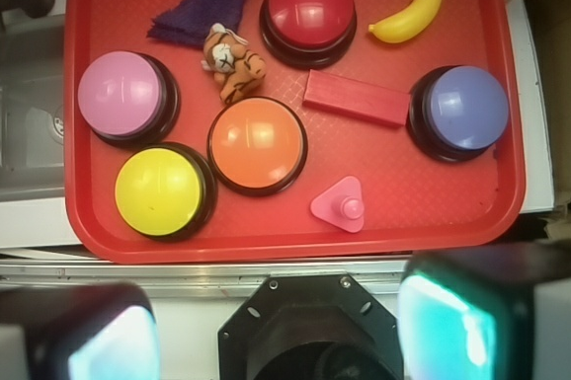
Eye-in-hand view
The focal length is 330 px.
Q1. Test: the red block at 355,98 width greater than 0.02 m? Return a boolean.
A1. true

Q2. The orange button at 259,142 from the purple button at 463,109, distance? (Unit: meters)
A2. 0.173

Q3. Guess how far the small curved yellow banana at 411,8 is from the lens. (Unit: meters)
A3. 0.284

